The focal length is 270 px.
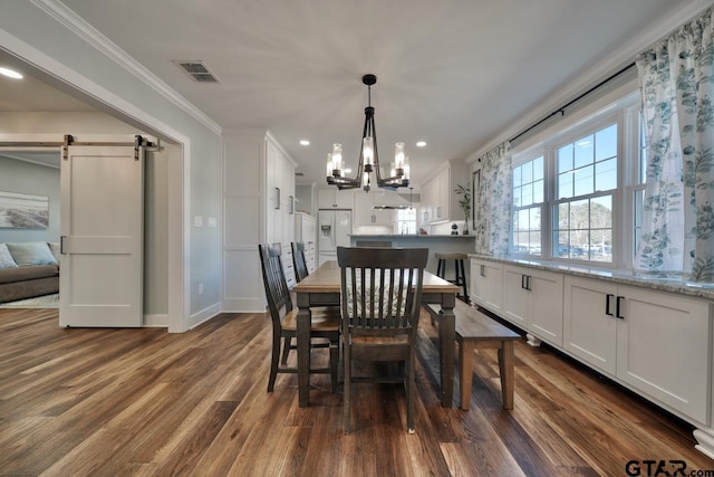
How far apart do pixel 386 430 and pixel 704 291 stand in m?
1.69

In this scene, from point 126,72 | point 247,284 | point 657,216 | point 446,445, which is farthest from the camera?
point 247,284

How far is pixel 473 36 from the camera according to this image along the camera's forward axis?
1.93 m

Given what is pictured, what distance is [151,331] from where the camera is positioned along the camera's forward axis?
3008 millimetres

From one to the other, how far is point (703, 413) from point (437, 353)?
1.50m

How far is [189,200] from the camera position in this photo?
3102mm

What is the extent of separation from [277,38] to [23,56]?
1.40m

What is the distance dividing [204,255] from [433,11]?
11.0 ft

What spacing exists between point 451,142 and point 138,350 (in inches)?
178

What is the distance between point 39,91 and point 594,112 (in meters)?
5.13

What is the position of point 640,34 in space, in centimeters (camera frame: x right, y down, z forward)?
(194, -140, 188)

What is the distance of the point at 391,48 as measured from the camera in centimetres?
205

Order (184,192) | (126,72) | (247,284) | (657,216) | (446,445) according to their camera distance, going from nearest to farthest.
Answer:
(446,445), (657,216), (126,72), (184,192), (247,284)

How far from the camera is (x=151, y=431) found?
1.46 meters

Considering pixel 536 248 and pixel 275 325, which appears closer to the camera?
pixel 275 325

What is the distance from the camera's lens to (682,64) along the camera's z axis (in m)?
1.63

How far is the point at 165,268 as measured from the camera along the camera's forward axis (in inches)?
123

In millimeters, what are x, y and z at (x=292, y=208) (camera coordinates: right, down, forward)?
(-1252, -588, 5363)

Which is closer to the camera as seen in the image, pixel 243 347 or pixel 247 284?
pixel 243 347

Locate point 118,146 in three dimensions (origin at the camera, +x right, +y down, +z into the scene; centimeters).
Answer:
(-265, -102, 305)

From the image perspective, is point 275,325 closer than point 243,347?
Yes

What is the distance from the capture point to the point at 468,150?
4508mm

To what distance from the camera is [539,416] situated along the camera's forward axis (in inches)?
63.1
